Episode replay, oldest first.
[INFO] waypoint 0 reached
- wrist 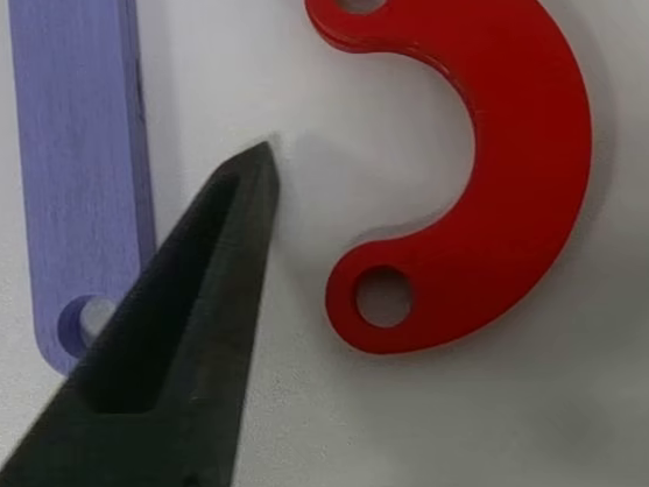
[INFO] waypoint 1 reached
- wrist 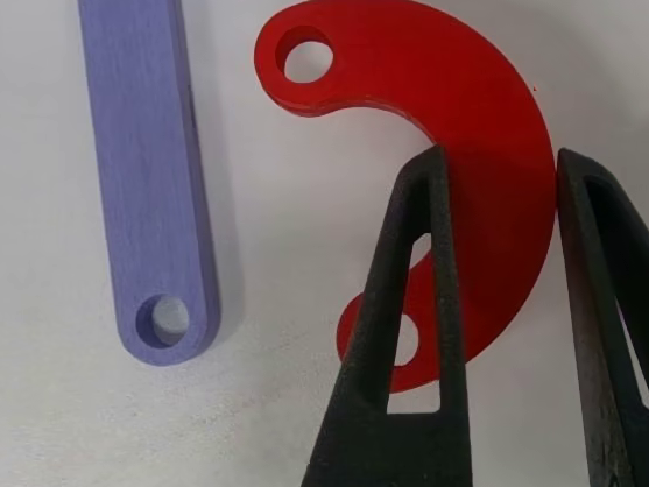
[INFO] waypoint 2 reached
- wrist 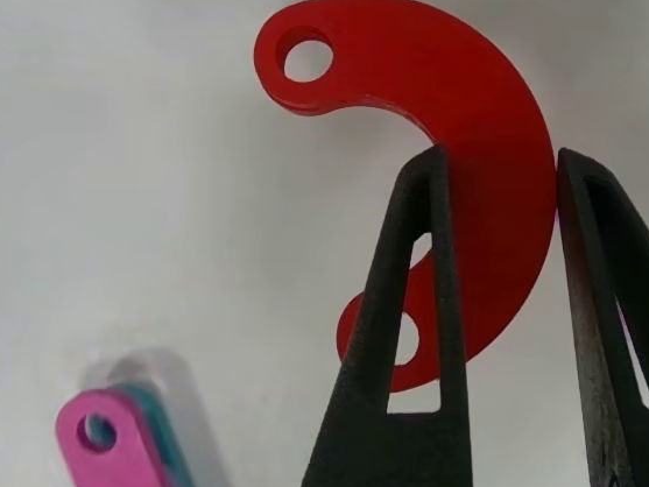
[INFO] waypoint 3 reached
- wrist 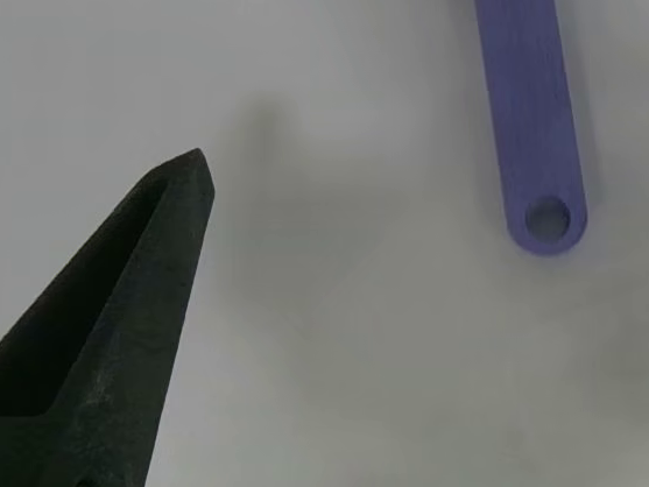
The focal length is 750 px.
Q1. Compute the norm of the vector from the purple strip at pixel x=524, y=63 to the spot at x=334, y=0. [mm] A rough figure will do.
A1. 50

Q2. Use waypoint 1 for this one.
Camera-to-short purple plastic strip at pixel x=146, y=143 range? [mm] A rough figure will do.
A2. 151

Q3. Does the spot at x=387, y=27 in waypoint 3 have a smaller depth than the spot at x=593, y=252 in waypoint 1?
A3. Nope

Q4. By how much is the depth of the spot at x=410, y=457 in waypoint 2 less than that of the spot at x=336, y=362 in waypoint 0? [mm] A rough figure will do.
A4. 51

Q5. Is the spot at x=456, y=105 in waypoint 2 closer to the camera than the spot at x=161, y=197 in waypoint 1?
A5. Yep

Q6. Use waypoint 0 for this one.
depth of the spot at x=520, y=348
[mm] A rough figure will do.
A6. 122

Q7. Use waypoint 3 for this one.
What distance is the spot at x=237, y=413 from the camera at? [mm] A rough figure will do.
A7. 182

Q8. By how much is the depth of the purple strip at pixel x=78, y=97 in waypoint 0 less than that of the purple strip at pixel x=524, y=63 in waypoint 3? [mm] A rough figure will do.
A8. 34

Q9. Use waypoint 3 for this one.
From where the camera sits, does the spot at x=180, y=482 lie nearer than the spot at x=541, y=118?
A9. Nope

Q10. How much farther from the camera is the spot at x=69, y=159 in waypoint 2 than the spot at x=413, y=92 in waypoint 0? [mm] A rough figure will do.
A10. 54

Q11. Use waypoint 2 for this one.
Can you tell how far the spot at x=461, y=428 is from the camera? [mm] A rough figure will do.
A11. 78

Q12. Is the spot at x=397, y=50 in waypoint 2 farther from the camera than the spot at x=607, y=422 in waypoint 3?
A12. Nope

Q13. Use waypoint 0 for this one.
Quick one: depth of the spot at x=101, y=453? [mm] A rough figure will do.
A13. 75

